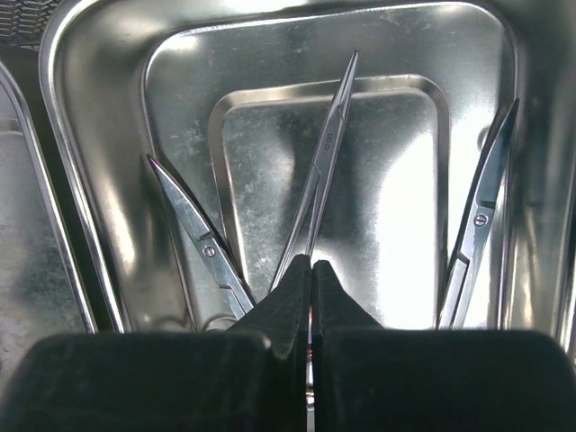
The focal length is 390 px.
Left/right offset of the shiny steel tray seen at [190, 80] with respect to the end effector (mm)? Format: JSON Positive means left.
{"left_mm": 48}
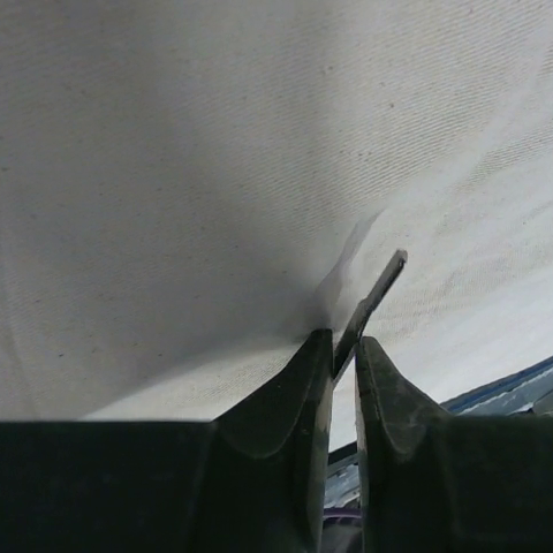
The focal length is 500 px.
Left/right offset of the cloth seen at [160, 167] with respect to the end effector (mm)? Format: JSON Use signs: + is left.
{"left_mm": 22}
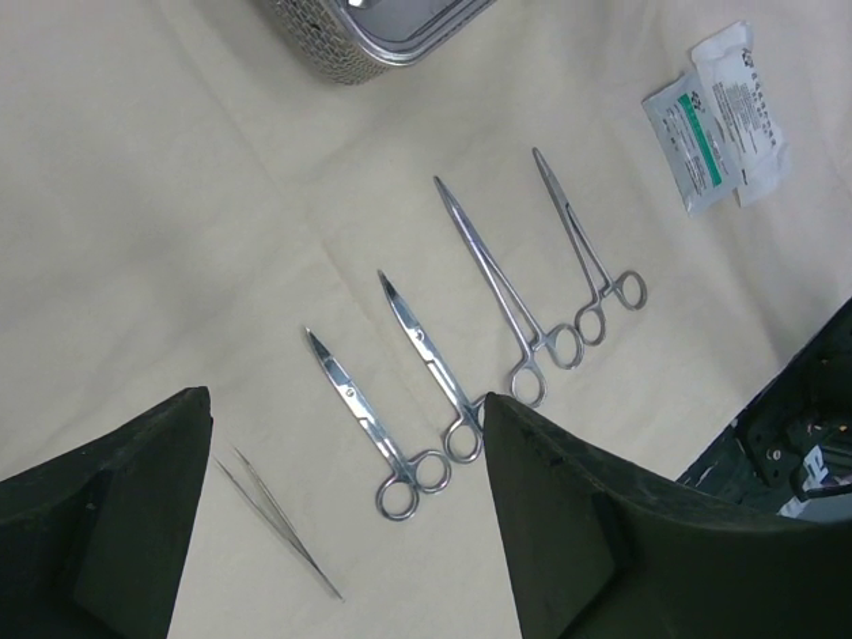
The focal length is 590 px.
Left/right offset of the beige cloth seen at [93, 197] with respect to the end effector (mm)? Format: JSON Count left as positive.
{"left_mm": 125}
